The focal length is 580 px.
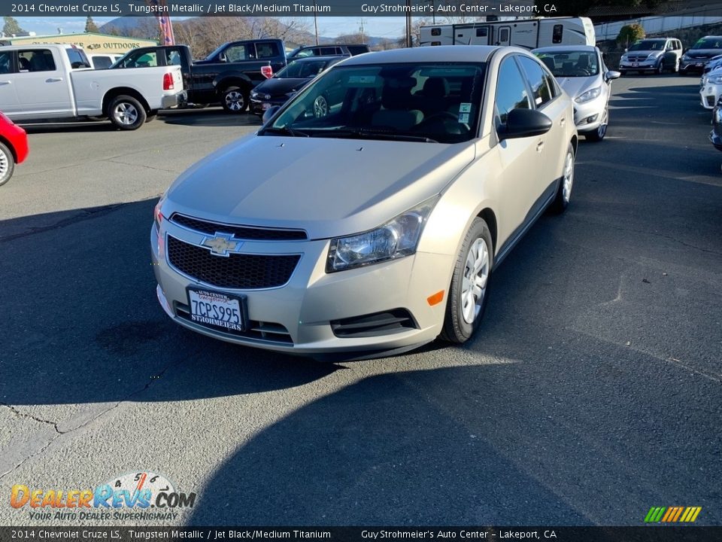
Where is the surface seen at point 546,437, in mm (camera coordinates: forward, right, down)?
(2783, 887, 797)

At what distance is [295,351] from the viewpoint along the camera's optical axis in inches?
117

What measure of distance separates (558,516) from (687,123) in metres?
12.1

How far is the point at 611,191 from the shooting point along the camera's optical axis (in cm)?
706

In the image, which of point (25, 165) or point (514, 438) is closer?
point (514, 438)

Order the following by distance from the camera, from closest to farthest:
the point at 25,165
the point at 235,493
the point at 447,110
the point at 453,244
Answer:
the point at 235,493 → the point at 453,244 → the point at 447,110 → the point at 25,165

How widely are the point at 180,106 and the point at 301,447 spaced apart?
520 inches

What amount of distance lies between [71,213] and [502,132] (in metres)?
5.02

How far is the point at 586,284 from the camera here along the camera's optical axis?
4.48 metres

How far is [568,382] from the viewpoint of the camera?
127 inches

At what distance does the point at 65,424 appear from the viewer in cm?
300

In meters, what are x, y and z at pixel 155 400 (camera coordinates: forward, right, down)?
(3.18, -1.12, 0.71)

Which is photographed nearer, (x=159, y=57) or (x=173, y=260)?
(x=173, y=260)

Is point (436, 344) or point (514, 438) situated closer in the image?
point (514, 438)

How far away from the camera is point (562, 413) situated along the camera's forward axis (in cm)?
296

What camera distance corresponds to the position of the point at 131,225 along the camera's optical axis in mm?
6109

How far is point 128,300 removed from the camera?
435 centimetres

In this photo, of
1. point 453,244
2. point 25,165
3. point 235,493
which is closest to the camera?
point 235,493

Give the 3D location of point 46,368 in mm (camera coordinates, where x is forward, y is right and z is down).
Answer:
(3486, -1887, 584)

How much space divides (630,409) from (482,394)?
74 cm

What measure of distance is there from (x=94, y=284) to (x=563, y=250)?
13.1 ft

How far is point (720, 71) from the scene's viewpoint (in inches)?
465

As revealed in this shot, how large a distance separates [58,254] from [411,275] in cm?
384
